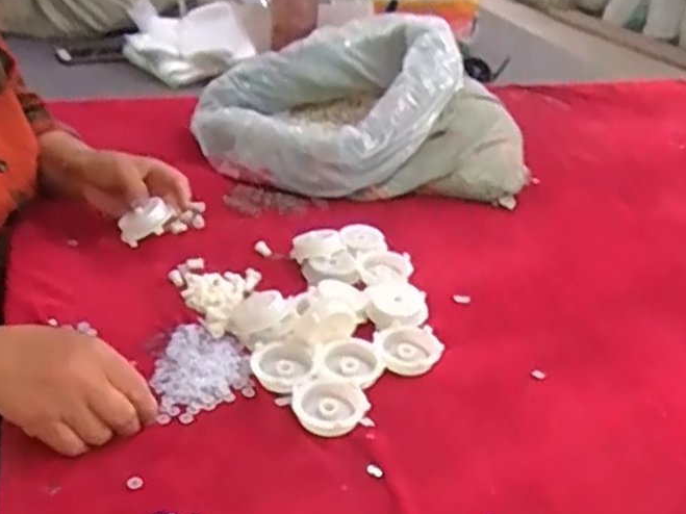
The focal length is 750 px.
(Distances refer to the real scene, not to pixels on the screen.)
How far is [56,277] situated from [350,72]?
53.8cm

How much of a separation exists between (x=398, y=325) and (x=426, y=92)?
36.5cm

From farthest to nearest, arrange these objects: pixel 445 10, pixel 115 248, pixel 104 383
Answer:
pixel 445 10 > pixel 115 248 > pixel 104 383

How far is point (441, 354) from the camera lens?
2.186 feet

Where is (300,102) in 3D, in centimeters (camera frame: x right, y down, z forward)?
(-6.0, -21.9, 106.2)

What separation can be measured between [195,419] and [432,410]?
0.190 metres

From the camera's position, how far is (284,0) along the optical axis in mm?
1199

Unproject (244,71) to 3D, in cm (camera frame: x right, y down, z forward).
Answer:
(-13.7, -25.8, 104.1)

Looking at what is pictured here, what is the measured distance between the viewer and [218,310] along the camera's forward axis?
69.4 centimetres

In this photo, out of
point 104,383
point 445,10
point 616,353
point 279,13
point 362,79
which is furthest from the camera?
point 445,10

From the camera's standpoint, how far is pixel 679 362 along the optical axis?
2.296 feet

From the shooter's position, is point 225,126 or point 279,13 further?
point 279,13

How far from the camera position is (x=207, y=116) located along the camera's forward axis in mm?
986

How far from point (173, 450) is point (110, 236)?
32.5 cm

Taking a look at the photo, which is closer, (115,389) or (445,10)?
(115,389)

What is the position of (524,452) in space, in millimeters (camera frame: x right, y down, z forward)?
(141, 152, 581)

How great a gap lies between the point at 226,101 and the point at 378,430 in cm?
59.0

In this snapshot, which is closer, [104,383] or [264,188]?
[104,383]

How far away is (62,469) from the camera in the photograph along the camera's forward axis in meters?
0.527

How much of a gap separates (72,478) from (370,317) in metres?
0.289

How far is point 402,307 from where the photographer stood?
2.288 ft

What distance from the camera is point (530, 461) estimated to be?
574 mm

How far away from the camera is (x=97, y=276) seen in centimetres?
74.1
